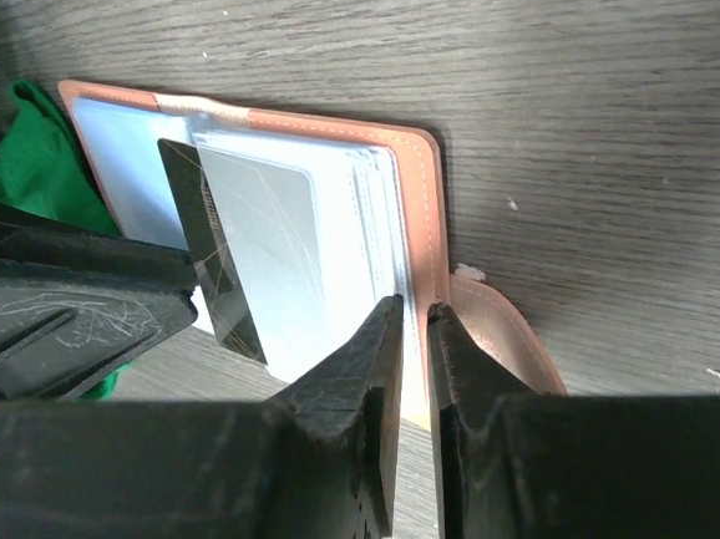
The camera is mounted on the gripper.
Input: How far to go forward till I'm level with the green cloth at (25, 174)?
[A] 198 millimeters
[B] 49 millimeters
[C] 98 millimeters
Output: C
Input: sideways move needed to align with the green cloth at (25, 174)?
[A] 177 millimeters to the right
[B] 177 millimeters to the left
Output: B
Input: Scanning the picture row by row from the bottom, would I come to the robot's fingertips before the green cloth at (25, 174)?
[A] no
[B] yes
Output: B
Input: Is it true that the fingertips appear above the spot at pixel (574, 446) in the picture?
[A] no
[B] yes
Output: B
